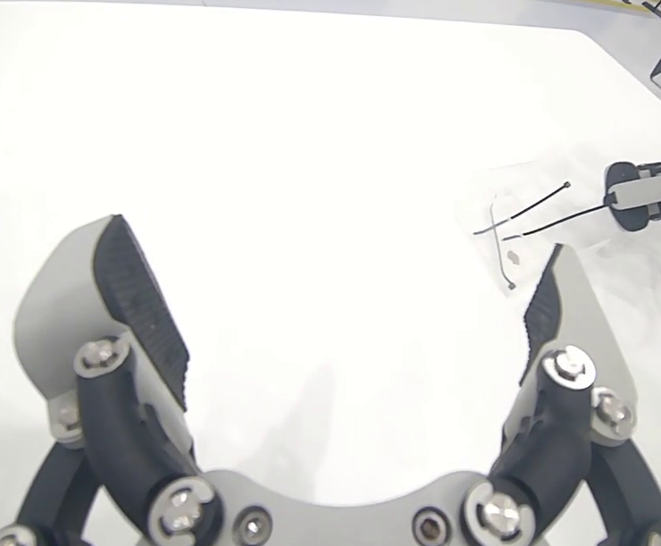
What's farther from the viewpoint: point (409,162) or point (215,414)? Point (409,162)
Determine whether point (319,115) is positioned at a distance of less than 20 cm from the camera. No
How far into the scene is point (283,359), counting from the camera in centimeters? ~24.3 cm
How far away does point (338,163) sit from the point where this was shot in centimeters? ~34.3 cm
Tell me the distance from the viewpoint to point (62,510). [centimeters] ~8.1 cm
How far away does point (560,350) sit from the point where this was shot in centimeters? ~8.9 cm
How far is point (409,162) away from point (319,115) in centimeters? ~9.0 cm
